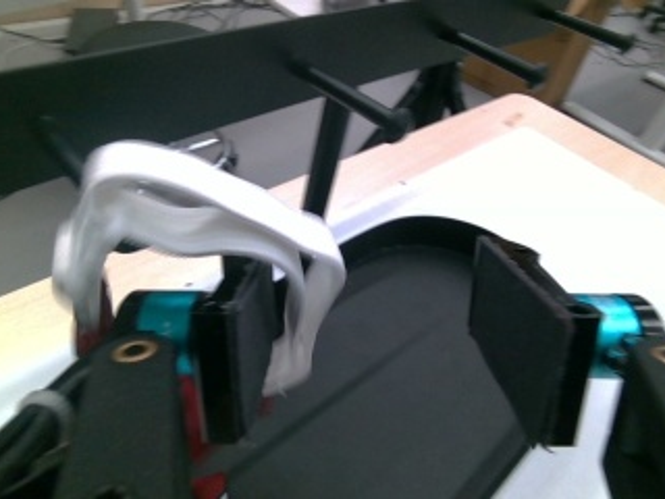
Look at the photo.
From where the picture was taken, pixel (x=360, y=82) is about 6 inches away.
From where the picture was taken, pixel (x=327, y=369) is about 10 inches away.
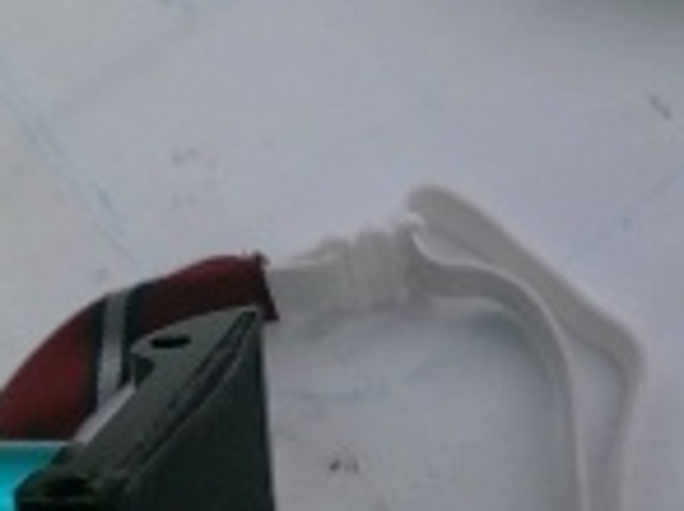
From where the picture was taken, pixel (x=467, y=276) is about 7 inches away.
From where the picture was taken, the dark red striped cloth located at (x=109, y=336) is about 7 inches away.
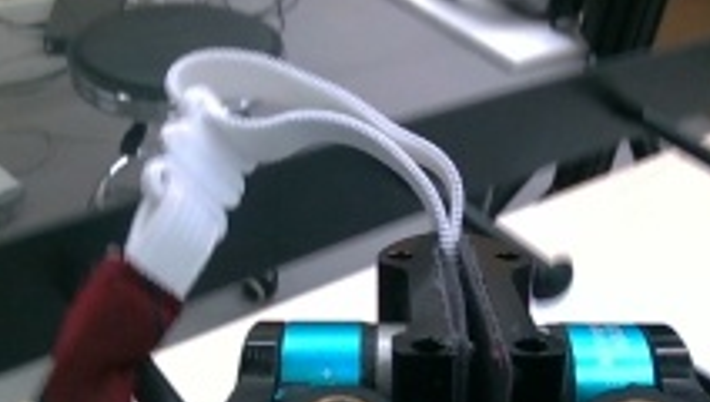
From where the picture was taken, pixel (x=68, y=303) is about 4 inches away.
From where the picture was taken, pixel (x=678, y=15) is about 77 inches away.
